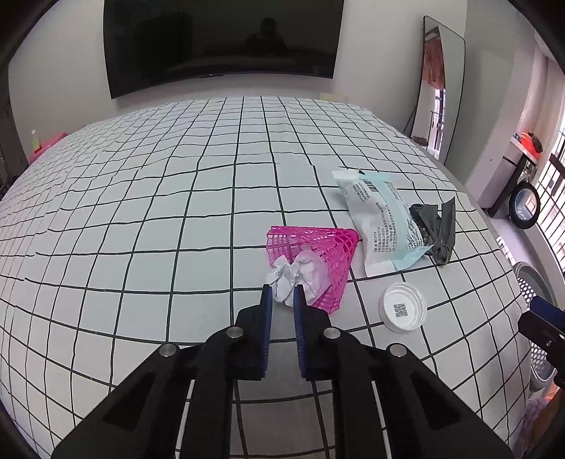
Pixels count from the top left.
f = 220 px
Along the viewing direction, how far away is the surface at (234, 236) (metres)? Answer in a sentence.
Along the camera's viewing axis, the surface at (234, 236) is 0.179 metres out.
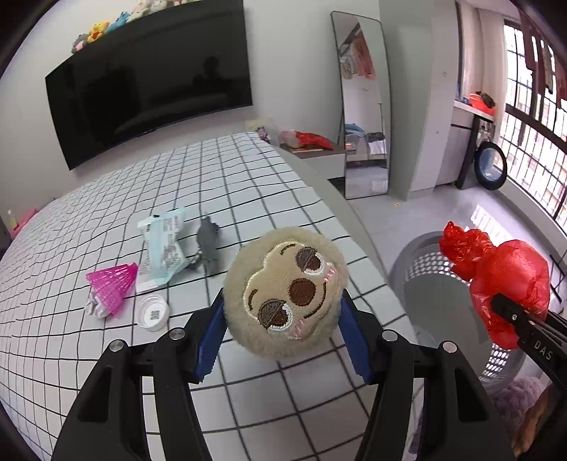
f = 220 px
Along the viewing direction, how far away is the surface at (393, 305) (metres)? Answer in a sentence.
Along the camera's viewing axis, the surface at (393, 305) is 0.181 metres out.
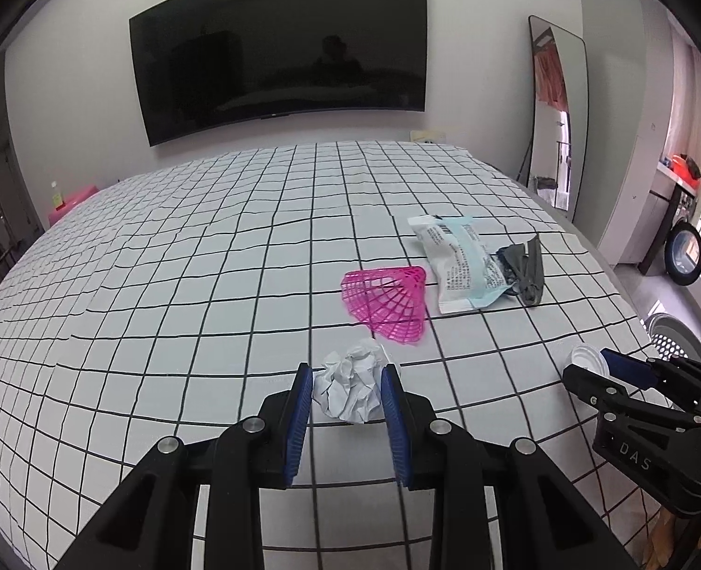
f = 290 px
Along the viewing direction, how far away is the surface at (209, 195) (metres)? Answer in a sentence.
Along the camera's viewing axis, the surface at (209, 195) is 0.417 metres out.
